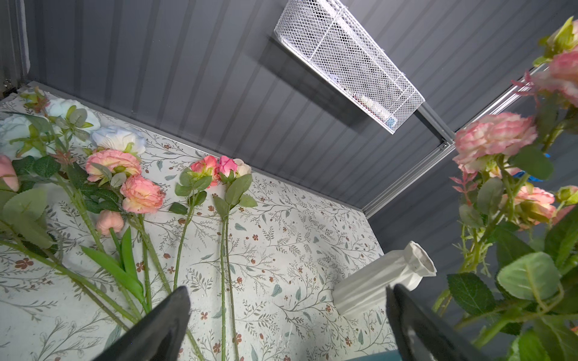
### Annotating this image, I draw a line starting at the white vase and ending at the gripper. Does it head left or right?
left

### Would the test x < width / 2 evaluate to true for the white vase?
no

